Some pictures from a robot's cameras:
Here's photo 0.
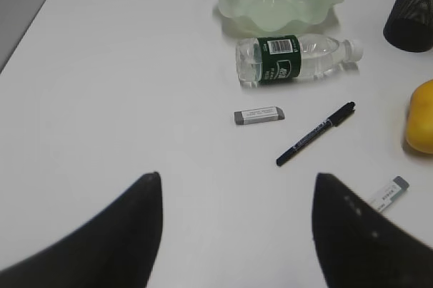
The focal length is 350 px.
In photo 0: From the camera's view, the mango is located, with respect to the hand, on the right.
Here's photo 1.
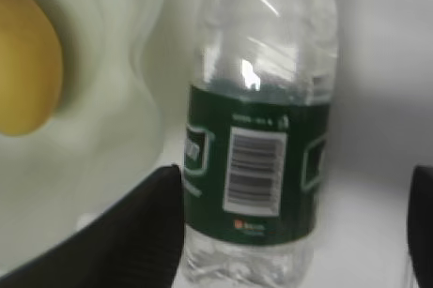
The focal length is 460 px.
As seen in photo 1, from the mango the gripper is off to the right.
